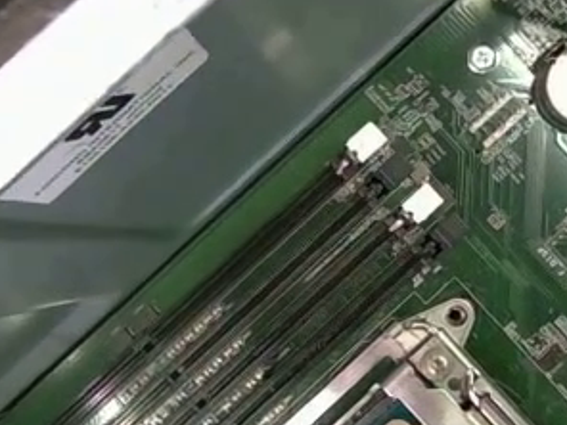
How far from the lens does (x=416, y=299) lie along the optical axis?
0.202 m

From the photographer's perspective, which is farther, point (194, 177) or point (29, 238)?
point (194, 177)

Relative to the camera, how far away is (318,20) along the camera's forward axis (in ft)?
0.428

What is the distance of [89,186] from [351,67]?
3.75 inches

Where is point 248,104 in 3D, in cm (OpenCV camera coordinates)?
(-0.6, -2.0, 14.4)

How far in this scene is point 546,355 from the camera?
0.198 meters

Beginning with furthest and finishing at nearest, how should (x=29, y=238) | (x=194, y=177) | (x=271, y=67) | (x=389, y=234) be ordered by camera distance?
(x=389, y=234)
(x=194, y=177)
(x=271, y=67)
(x=29, y=238)

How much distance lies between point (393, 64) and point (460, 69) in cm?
1.8

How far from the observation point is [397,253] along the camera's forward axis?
0.655 ft

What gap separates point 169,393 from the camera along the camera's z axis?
8.05 inches

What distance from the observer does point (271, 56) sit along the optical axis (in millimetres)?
126

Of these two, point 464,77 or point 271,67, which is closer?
point 271,67

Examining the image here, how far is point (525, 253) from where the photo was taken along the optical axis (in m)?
0.200

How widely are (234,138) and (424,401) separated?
86mm

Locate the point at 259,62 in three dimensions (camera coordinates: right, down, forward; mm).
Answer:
(-4, -24, 125)

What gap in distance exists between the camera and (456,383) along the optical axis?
197 millimetres

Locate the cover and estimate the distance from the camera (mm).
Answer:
(470, 402), 193 mm

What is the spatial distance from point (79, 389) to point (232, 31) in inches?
5.32
